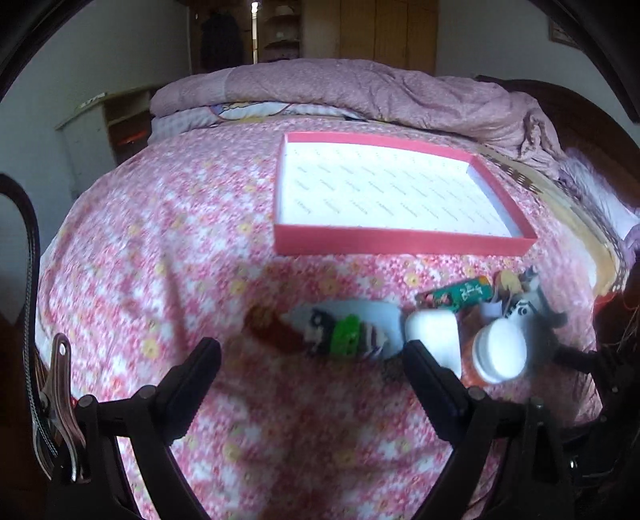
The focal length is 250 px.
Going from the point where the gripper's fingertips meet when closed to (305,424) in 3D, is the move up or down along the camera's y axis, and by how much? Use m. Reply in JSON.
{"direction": "down", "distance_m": 0.053}

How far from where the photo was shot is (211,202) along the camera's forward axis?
0.234m

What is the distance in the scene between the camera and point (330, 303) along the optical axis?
158 mm

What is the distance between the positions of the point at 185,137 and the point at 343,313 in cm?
54.6

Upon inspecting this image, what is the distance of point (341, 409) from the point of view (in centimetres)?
12.9

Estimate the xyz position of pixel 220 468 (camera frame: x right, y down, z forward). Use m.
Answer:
(-0.053, 0.115, 0.103)

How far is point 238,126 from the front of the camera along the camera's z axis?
47.9cm

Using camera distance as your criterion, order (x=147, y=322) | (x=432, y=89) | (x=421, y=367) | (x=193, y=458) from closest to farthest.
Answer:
(x=421, y=367) → (x=193, y=458) → (x=147, y=322) → (x=432, y=89)

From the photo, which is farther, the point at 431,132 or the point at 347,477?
the point at 431,132

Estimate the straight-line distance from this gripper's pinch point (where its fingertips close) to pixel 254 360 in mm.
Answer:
43

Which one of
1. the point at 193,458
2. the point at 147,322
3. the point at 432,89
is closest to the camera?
the point at 193,458

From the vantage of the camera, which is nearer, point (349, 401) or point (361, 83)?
point (349, 401)

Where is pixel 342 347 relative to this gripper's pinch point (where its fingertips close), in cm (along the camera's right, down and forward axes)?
(1.8, 0.5, -0.2)

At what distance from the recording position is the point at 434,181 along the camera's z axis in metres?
0.272

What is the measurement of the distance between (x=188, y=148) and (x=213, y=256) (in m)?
0.350

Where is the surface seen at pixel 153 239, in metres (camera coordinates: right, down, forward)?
(-0.135, -0.030, 0.179)

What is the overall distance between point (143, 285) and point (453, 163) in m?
0.403

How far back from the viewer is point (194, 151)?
376mm

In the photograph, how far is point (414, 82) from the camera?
591 millimetres

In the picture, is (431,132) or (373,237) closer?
(373,237)

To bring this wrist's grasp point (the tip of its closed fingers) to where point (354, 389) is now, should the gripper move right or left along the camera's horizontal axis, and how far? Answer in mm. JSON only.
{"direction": "right", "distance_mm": 27}

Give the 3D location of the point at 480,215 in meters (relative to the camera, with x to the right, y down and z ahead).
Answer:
(0.208, -0.071, 0.240)

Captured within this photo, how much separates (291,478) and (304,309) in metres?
0.109

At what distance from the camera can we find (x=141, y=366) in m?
0.124

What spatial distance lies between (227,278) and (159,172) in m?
0.263

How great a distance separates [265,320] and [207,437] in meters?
0.086

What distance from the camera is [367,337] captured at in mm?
130
